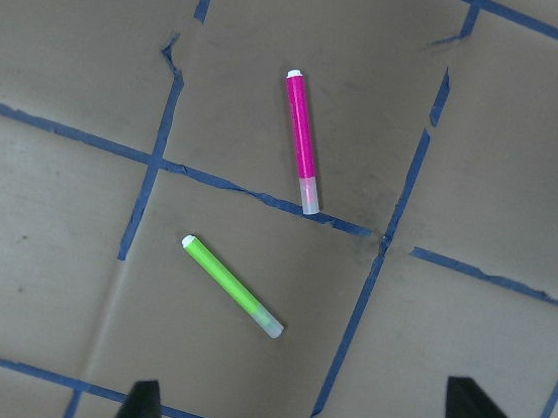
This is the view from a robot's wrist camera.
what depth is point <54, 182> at 0.434 m
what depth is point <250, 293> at 0.458 m
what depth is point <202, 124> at 0.438 m
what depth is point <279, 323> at 0.463 m
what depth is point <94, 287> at 0.450 m
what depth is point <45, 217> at 0.437 m
